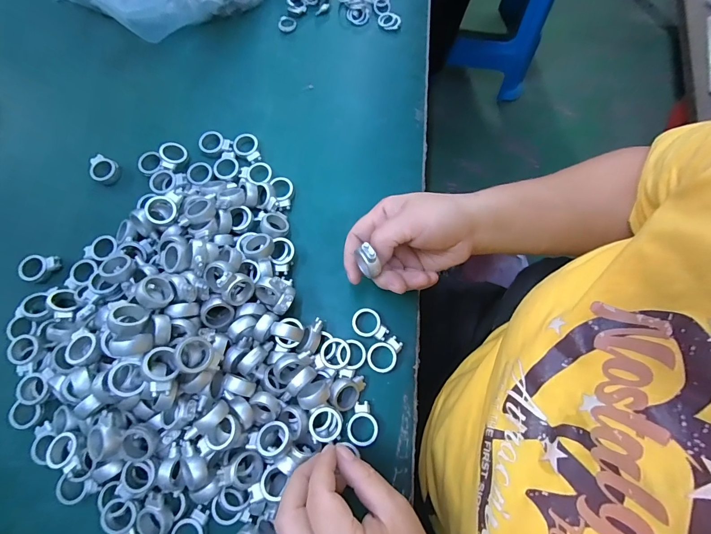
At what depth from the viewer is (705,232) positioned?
0.527ft

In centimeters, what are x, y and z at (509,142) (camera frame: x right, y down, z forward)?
(51.6, -41.7, 116.9)

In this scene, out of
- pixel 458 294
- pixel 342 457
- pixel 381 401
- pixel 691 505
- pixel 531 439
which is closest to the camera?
pixel 691 505

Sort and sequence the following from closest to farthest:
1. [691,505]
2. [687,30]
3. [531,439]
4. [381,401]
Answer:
[691,505] < [531,439] < [381,401] < [687,30]

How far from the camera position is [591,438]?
0.17 meters

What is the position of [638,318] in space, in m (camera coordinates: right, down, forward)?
(0.143, 0.026, 0.176)

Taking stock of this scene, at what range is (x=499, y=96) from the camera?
1.21 meters

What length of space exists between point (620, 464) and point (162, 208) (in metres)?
0.36

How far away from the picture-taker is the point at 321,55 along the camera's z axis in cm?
41.0

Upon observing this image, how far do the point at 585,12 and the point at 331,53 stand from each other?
4.376 ft

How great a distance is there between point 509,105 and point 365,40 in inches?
39.20

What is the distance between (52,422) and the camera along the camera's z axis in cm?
29.7

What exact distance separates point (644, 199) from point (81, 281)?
48.4 centimetres

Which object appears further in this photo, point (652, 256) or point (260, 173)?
point (260, 173)

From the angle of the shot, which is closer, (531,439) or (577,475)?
(577,475)

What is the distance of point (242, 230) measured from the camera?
0.33 metres

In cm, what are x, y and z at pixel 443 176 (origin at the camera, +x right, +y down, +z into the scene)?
(27.8, -28.8, 110.9)

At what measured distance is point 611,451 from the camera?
15.4 centimetres

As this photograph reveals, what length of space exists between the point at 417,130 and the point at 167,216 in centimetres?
26.6

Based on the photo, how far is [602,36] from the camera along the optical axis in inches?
49.58

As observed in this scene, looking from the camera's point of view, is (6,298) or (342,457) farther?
(6,298)

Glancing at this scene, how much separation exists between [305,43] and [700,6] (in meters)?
1.28

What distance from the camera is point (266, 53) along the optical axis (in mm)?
411
